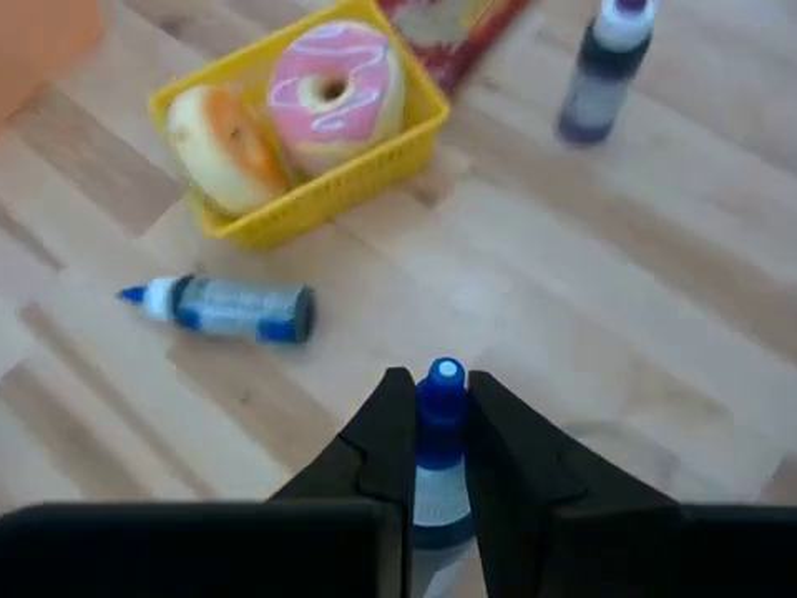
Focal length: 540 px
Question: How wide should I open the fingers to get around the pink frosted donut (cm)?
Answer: about 8 cm

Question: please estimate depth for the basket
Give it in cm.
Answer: about 32 cm

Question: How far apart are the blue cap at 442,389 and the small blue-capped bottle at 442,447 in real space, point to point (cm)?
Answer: about 1 cm

